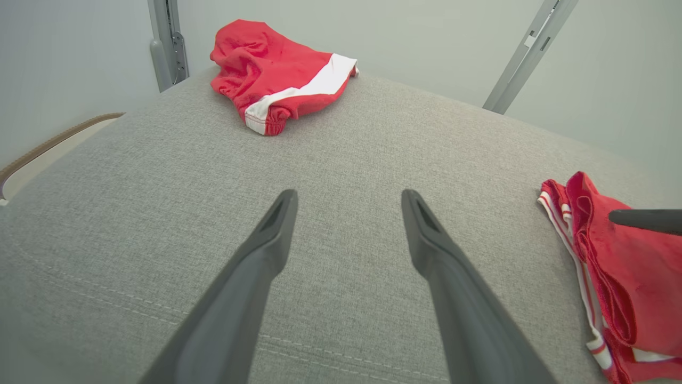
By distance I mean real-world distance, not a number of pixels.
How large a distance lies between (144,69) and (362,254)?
2.608 feet

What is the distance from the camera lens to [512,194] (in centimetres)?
28.0

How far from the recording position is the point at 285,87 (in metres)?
0.29

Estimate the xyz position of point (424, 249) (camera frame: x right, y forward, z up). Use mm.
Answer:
(26, 81, -20)

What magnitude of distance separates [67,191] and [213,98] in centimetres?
17.1

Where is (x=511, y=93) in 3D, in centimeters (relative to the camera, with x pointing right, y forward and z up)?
(50.4, 75.2, 26.6)

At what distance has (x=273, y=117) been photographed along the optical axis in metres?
0.25

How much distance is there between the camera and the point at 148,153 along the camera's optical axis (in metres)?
0.23

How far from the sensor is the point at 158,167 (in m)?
0.22

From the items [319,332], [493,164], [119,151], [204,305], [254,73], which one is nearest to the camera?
[204,305]

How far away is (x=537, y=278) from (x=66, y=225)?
14.37 inches

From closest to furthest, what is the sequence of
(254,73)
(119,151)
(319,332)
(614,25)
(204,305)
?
(204,305) → (319,332) → (119,151) → (254,73) → (614,25)

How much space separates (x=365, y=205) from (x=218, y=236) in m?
0.12

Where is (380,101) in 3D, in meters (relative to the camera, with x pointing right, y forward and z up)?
(0.060, 0.384, 0.122)

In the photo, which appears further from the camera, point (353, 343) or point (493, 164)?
point (493, 164)

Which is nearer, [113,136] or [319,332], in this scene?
[319,332]

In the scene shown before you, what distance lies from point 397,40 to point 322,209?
2.211 feet

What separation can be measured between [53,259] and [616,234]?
0.44m

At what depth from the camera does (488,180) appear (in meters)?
0.29

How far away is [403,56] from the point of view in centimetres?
73.8

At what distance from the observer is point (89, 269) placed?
0.16 m

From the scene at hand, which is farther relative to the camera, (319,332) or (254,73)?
(254,73)

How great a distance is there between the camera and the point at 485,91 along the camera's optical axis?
2.498ft
